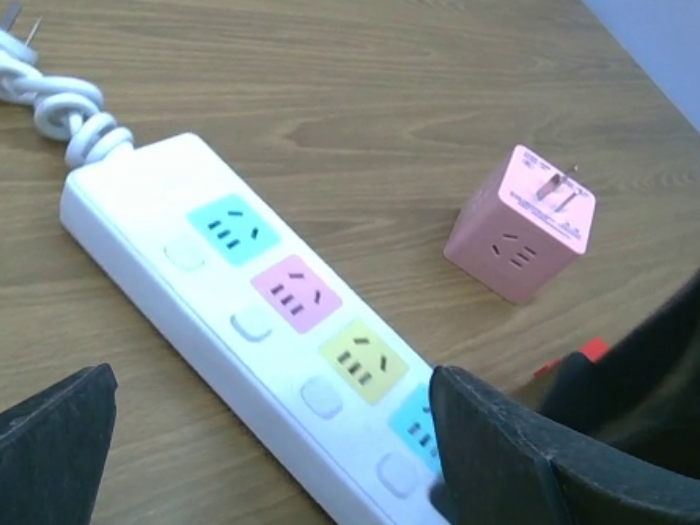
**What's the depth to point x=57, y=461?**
10.9 cm

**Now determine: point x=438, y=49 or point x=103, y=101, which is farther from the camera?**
point x=438, y=49

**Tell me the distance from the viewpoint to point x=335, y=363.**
25.8 cm

